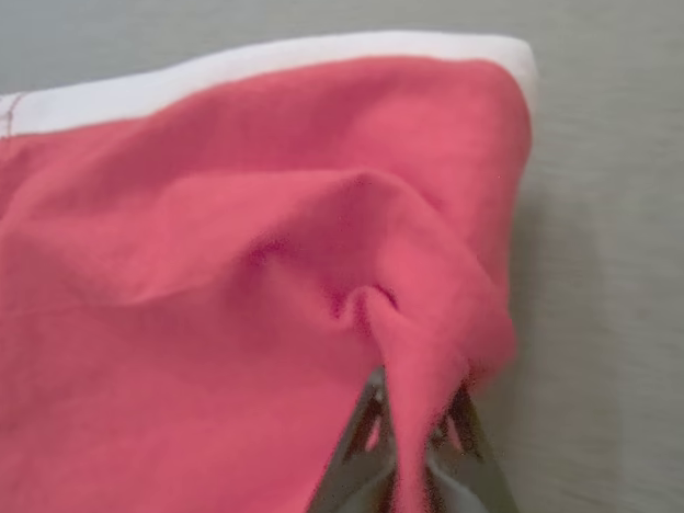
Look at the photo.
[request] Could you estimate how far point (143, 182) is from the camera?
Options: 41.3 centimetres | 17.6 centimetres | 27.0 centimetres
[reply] 17.6 centimetres
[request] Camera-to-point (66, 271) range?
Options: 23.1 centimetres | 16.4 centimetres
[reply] 16.4 centimetres
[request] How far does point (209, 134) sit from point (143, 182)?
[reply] 2.5 centimetres.
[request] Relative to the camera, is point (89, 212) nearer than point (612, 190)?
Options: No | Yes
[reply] No
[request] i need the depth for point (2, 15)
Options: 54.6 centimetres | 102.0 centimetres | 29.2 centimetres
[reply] 29.2 centimetres
